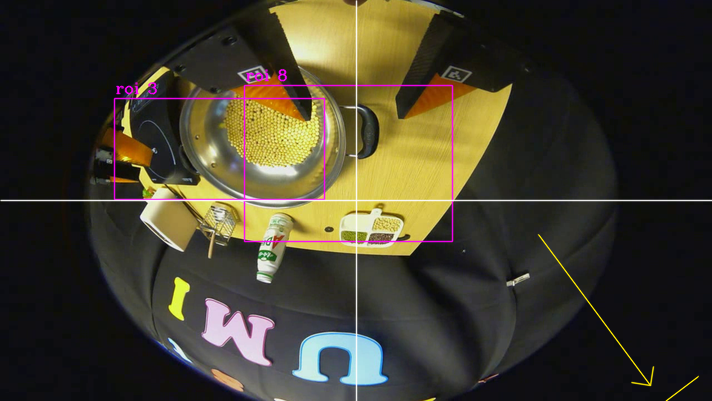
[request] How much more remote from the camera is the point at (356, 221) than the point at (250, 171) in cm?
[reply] 13.1 cm
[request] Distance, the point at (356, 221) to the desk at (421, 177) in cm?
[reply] 20.4 cm
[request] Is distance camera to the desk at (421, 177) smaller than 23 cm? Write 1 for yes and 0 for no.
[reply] 0
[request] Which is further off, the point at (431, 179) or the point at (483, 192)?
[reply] The point at (483, 192)
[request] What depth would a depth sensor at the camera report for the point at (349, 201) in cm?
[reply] 40.6 cm
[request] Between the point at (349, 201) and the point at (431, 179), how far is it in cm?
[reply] 18.8 cm
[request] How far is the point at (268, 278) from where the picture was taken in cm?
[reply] 34.0 cm
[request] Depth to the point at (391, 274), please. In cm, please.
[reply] 60.6 cm
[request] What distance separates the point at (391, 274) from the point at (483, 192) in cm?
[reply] 54.0 cm
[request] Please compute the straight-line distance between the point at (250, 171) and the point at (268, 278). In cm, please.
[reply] 27.7 cm
